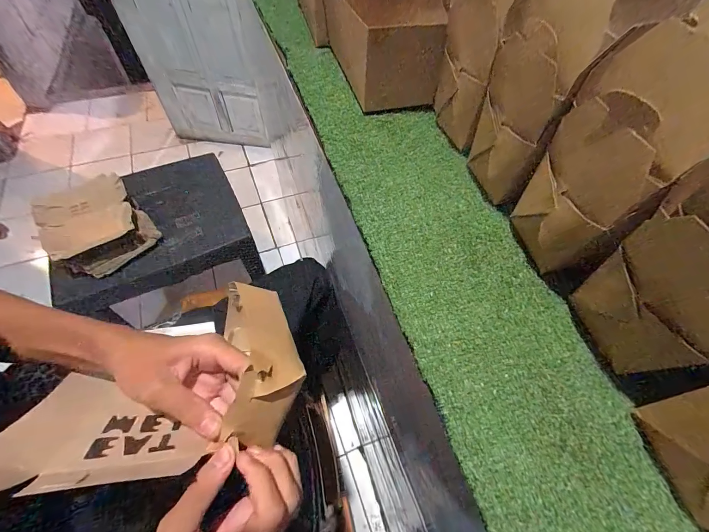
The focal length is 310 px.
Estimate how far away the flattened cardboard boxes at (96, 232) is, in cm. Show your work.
Edges: (47, 254), (131, 197)
Real size ~ 29.9 cm
Apparent size = sqrt((131 - 47)**2 + (254 - 197)**2) = 102 px
Depth = focal length * real size / apparent size = 310 * 29.9 / 102 = 90.9 cm
